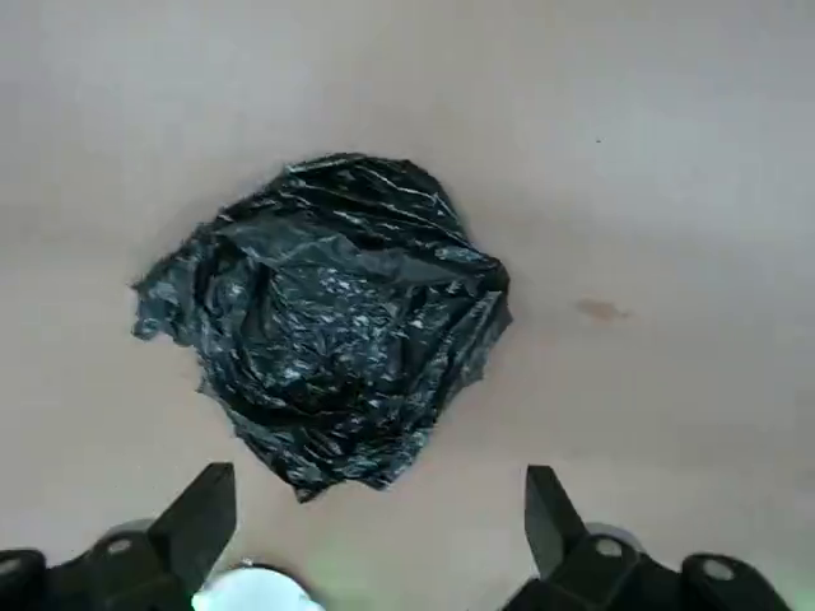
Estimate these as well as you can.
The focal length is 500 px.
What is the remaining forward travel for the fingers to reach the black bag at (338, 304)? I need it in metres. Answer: 0.409
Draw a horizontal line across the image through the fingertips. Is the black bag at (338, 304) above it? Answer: yes
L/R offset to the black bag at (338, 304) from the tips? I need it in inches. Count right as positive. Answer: -3.2
